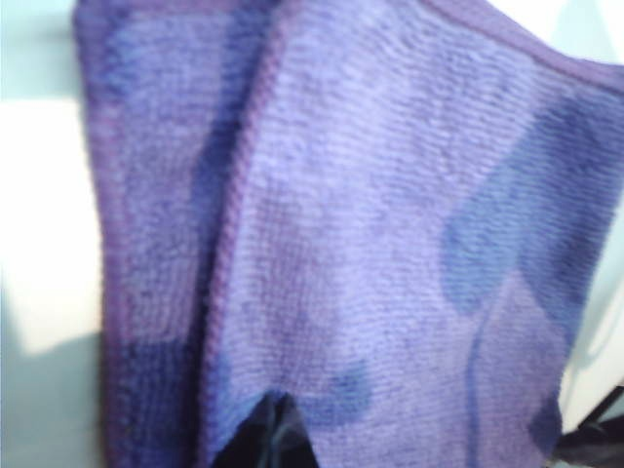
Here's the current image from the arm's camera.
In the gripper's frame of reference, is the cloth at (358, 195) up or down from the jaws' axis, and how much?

up by 37 millimeters

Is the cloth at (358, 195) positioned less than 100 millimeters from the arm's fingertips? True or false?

true

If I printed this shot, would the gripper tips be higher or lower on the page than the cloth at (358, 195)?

lower

